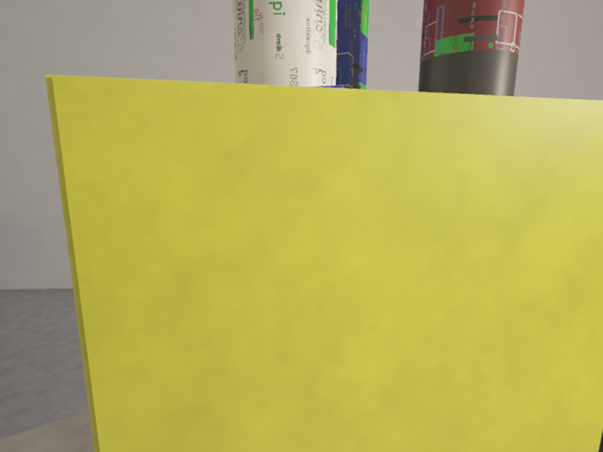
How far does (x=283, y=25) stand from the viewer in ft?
0.86

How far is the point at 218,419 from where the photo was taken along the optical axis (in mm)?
224

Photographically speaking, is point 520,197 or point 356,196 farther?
point 520,197

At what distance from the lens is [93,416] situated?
0.687 feet

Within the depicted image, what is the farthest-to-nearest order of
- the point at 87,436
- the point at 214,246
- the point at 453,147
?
the point at 87,436 > the point at 453,147 > the point at 214,246

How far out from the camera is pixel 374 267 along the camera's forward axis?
0.23 meters

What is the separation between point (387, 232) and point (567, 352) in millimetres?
196

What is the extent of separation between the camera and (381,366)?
0.24 meters

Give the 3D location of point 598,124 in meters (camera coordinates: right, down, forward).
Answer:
(0.208, -0.071, 0.248)

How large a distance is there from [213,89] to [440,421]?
11.00 inches

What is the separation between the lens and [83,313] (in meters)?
0.19

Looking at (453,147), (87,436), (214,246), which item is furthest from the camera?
(87,436)

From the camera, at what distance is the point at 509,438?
288mm

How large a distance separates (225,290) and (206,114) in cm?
10.0

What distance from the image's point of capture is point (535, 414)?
28.9 cm

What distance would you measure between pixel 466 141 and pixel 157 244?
199 millimetres

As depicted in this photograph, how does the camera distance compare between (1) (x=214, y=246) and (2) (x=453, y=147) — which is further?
(2) (x=453, y=147)

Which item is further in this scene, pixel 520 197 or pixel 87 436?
pixel 87 436

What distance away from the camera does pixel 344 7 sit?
13.16 inches

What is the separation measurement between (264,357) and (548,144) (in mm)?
238

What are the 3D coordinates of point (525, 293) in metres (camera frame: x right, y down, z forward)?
(0.167, 0.050, 0.262)

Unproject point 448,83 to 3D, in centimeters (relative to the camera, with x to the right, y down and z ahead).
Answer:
(11.5, -11.2, 27.7)

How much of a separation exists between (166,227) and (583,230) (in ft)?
0.96
